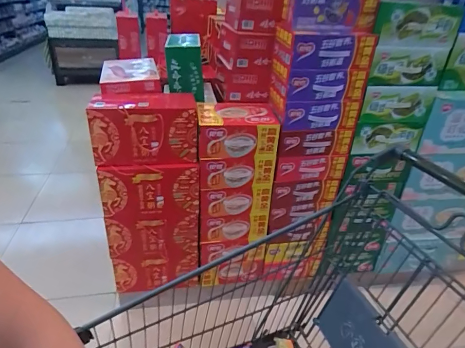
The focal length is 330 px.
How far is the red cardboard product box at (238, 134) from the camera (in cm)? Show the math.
Edges: (198, 130), (279, 130)
True size ~ 29.7 cm
Size in the image = 279 - 198 = 81 px
Depth = focal length * true size / size in the image = 330 * 29.7 / 81 = 121.0 cm
